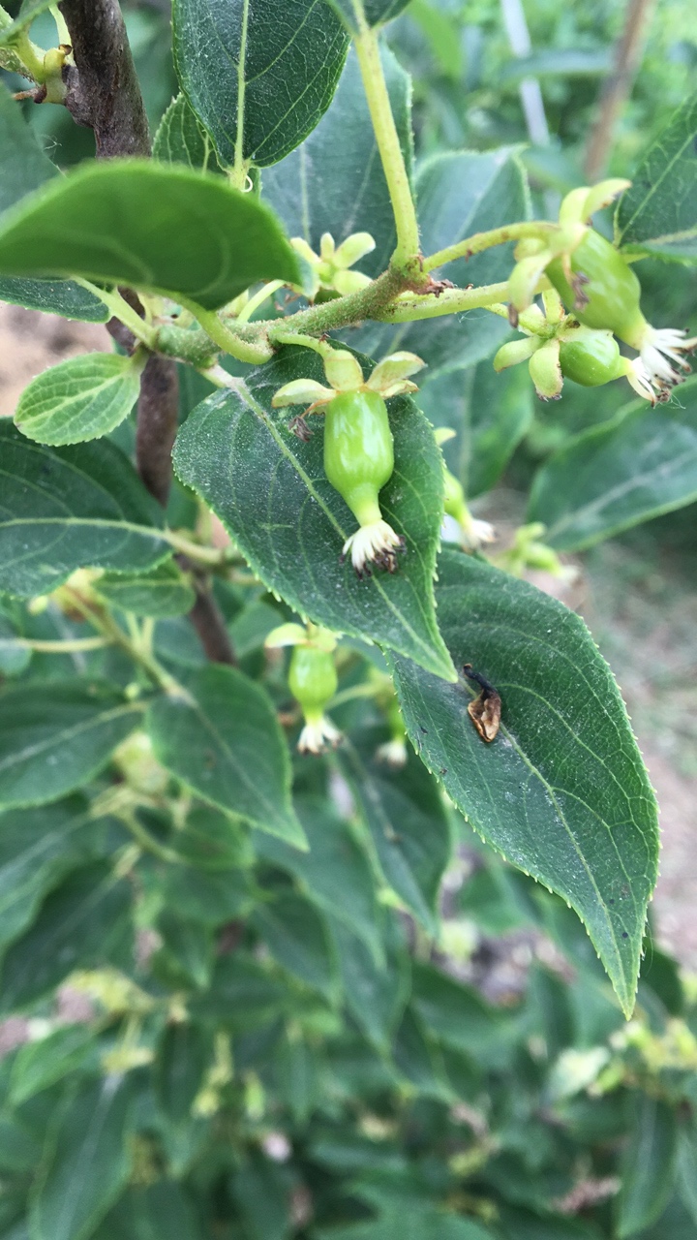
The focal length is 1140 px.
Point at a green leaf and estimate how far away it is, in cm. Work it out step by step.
Location: (541, 753)
Edges: (448, 552), (630, 1009)
Span in the image = sqrt((630 - 448)^2 + (1009 - 552)^2) = 492 px
Real span: about 6.0 cm
Depth = focal length * real span / span in the image = 1140 * 6.0 / 492 = 13.9 cm
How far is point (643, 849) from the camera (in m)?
0.132
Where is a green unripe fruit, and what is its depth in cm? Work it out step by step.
Location: (358, 450)
Edges: (353, 392), (364, 525)
Span in the image = sqrt((364 - 353)^2 + (525 - 392)^2) = 133 px
Real span: about 1.5 cm
Depth = focal length * real span / span in the image = 1140 * 1.5 / 133 = 12.9 cm
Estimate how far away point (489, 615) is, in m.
0.156
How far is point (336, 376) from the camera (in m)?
0.131
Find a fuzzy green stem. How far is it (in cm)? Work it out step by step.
Location: (388, 144)
Edges: (358, 5), (409, 268)
Span in the image = sqrt((409 - 358)^2 + (268 - 5)^2) = 268 px
Real span: about 2.8 cm
Depth = focal length * real span / span in the image = 1140 * 2.8 / 268 = 11.9 cm
